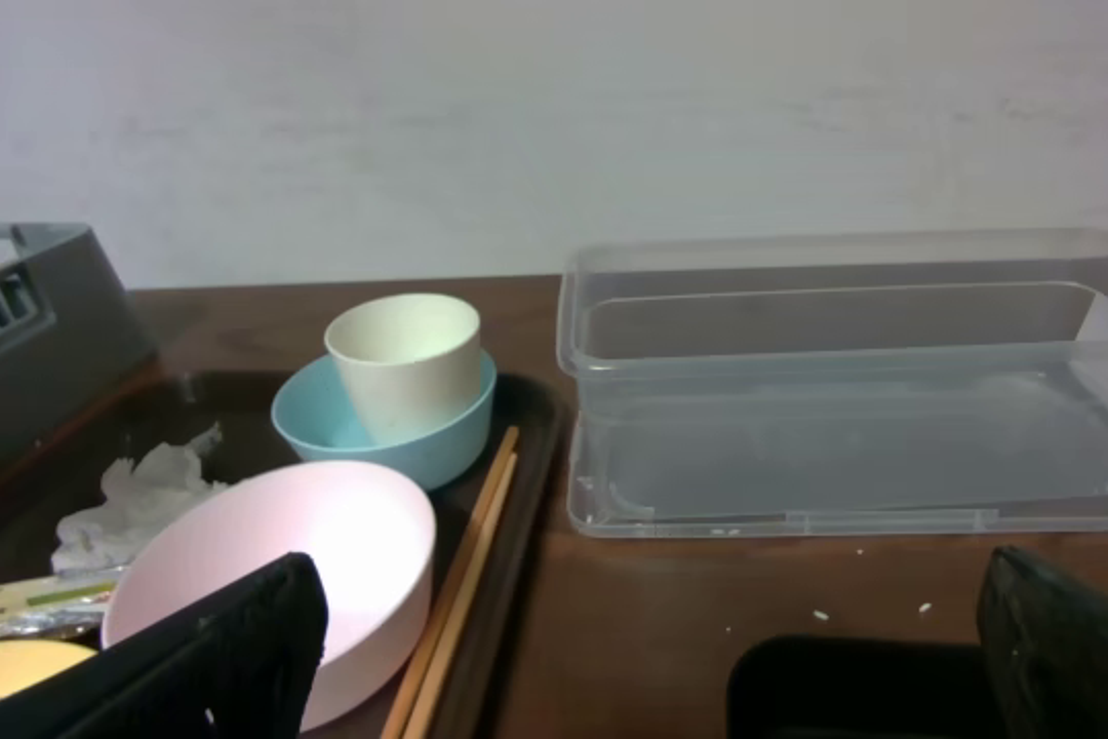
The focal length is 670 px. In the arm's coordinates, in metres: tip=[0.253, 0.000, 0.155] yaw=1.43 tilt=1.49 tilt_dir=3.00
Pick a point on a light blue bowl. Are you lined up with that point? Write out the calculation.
Light blue bowl: pixel (312, 417)
Where the gripper would land if lowered vertically: below the picture
Error right in the picture ≈ -0.186 m
Error up in the picture ≈ 0.239 m
Picture right, in the arm's axes = (cos(yaw), sin(yaw)) = (cos(1.43), sin(1.43)) = (0.140, 0.990)
Picture up, in the arm's axes = (-sin(yaw), cos(yaw)) = (-0.990, 0.140)
Move = error right · picture right + error up · picture up = -0.186 · (0.140, 0.990) + 0.239 · (-0.990, 0.140) = (-0.263, -0.151) m
Target = tip + move = (0.253, 0.000) + (-0.263, -0.151) = (-0.010, -0.151) m
Distance to move = √((-0.263)² + (-0.151)²) = 0.303 m
Lined up (within 0.02 m)? 0.303 ≥ 0.02, so no
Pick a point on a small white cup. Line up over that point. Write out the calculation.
Small white cup: pixel (405, 339)
Where the gripper would land if lowered vertically: below the picture
Error right in the picture ≈ -0.135 m
Error up in the picture ≈ 0.264 m
Picture right, in the arm's axes = (cos(yaw), sin(yaw)) = (cos(1.43), sin(1.43)) = (0.140, 0.990)
Picture up, in the arm's axes = (-sin(yaw), cos(yaw)) = (-0.990, 0.140)
Move = error right · picture right + error up · picture up = -0.135 · (0.140, 0.990) + 0.264 · (-0.990, 0.140) = (-0.280, -0.097) m
Target = tip + move = (0.253, 0.000) + (-0.280, -0.097) = (-0.027, -0.097) m
Distance to move = √((-0.280)² + (-0.097)²) = 0.296 m
Lined up already (within 0.02 m)? 0.296 ≥ 0.02, so no
